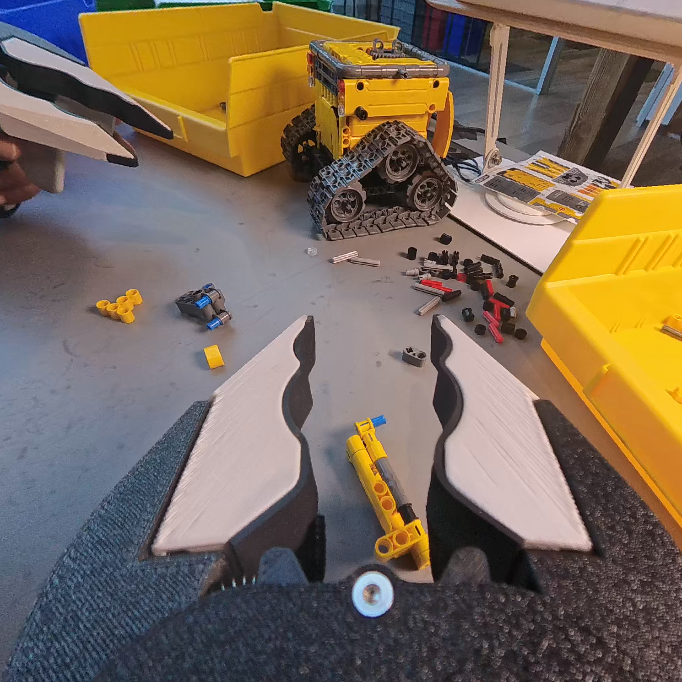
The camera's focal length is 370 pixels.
Query: How far back from the lens is the surface at (499, 263)?
Result: Around 11.8 inches
Query: Report the depth value at the surface at (29, 126).
Result: Around 9.1 inches
Query: From where this photo was taken, how far away is the surface at (584, 286)?
Result: Around 8.2 inches
Query: Judging from the image, how far is the surface at (466, 231) from the surface at (499, 263)?
Result: Around 2.3 inches
Query: Pick the nearer of the surface at (534, 359) and the surface at (466, 231).
Result: The surface at (534, 359)
Query: Is the surface at (244, 545) nearer to the camera than the surface at (545, 256), or the other way round?
Result: The surface at (244, 545)
Query: I want to know how far the surface at (244, 545) is from the surface at (545, 256).
Result: Around 13.2 inches
